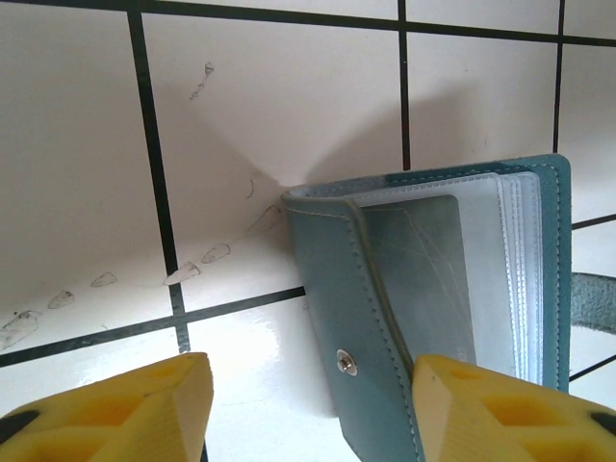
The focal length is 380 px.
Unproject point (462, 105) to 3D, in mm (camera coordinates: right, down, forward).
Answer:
(71, -58, 171)

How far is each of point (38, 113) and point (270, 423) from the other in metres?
0.135

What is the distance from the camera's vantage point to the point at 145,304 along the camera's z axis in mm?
127

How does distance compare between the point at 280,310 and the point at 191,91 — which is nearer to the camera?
the point at 191,91

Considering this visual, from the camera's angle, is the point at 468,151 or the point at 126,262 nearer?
the point at 126,262

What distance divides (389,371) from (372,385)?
1.4 cm

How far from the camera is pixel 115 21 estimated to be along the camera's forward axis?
0.365 ft

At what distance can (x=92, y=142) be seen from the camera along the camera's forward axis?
0.372 feet

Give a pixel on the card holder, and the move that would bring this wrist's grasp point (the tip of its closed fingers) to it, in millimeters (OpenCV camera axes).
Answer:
(356, 319), offset (12, -11, 10)

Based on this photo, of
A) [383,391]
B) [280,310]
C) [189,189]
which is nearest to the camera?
[383,391]

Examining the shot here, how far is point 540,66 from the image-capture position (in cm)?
18.9

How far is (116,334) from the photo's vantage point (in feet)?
0.408

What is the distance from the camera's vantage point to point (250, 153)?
0.134 meters

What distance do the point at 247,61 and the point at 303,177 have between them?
0.146 feet

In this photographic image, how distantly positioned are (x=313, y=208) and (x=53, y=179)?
77mm

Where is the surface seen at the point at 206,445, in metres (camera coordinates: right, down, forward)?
(-0.038, 0.080, 0.143)

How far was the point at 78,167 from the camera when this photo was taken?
11.3 centimetres

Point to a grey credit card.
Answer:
[428,279]

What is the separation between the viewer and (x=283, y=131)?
0.138 metres
